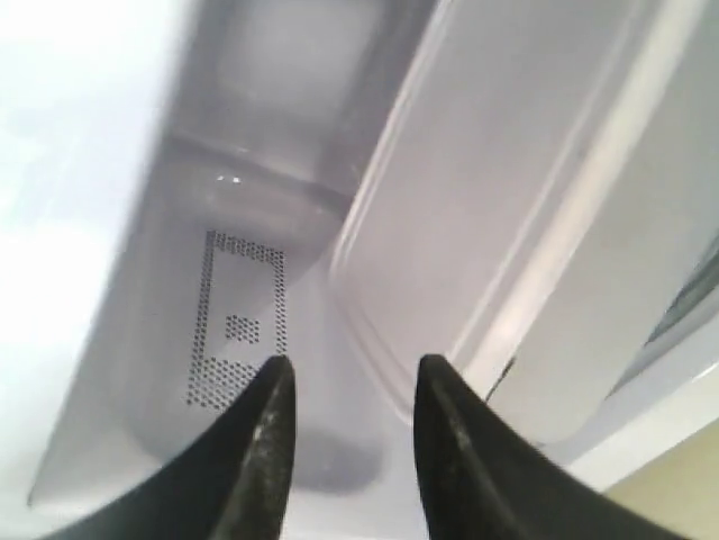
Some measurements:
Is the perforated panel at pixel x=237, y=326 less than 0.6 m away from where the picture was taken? yep
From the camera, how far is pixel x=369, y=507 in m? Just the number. 0.270
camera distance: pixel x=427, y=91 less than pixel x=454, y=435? nope
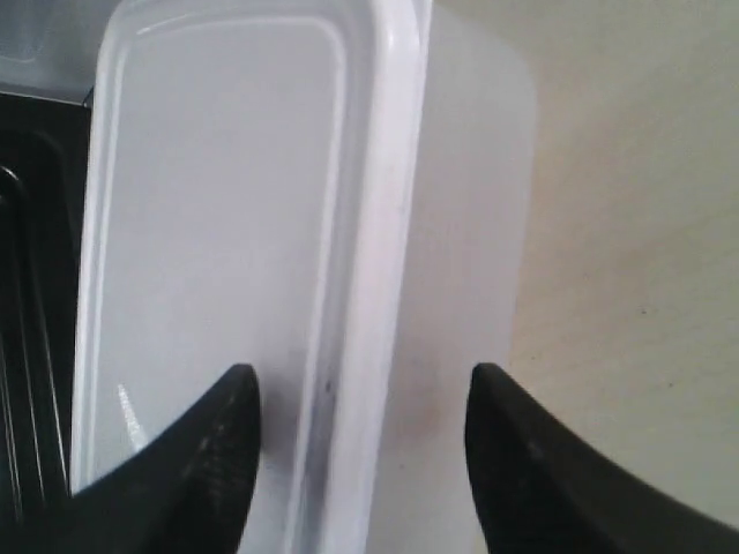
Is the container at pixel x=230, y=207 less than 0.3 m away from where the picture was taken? yep
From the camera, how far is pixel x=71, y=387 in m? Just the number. 0.249
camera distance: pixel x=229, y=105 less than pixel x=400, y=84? nope
